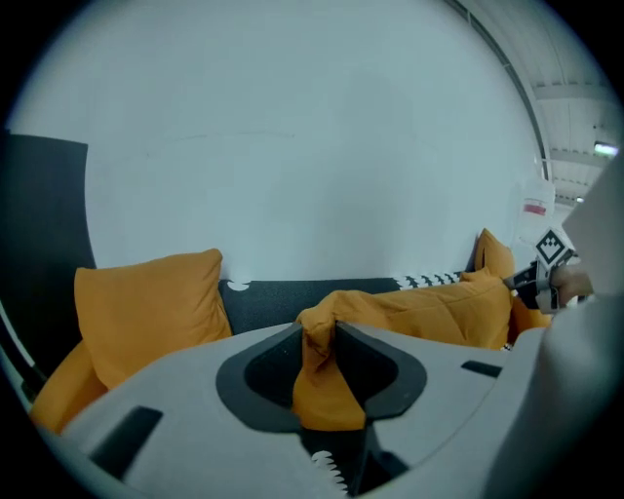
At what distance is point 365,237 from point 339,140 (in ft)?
0.672

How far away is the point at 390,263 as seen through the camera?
1.140ft

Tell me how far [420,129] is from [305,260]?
16.96 inches

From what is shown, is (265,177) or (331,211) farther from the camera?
(331,211)

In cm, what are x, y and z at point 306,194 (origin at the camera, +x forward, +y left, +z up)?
(26.4, 1.4, 10.3)

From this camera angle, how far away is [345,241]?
307mm

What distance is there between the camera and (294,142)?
0.230 metres

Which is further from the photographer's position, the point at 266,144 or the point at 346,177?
the point at 346,177

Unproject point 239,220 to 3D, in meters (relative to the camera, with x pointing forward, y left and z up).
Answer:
(0.255, 0.139, 0.054)

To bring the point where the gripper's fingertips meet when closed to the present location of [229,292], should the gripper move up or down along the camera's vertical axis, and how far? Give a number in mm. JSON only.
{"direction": "down", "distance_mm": 28}

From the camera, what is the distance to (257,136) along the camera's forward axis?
215 mm

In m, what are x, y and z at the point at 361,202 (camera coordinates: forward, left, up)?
(0.288, -0.097, 0.098)

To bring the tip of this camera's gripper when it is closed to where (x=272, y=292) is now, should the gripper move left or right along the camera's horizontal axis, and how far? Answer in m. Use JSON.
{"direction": "left", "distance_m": 0.087}

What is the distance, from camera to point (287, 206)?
0.867 feet

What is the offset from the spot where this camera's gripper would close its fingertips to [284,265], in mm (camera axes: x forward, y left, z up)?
(187, 69, 21)

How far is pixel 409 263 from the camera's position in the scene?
1.186 feet

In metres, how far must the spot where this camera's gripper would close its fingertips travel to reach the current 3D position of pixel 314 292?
0.181

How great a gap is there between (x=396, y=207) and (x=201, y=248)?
430mm

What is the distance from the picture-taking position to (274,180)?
0.808 ft

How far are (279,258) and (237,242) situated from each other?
89 mm

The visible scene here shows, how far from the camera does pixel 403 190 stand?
0.976 ft

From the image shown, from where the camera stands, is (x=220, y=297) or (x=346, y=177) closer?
(x=220, y=297)

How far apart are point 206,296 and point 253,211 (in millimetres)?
165

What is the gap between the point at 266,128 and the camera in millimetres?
212

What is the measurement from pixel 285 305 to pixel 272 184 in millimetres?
225
